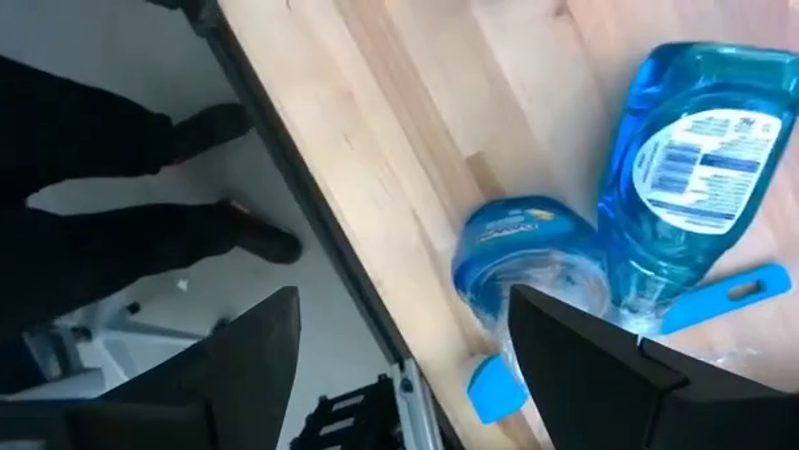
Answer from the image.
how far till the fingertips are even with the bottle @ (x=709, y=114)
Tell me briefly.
I'd say 113 mm.

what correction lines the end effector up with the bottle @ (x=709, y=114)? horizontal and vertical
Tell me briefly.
Needs 149 mm right and 38 mm up to point at the bottle @ (x=709, y=114).

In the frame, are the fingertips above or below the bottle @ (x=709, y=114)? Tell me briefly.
The fingertips appear below the bottle @ (x=709, y=114) in the frame.

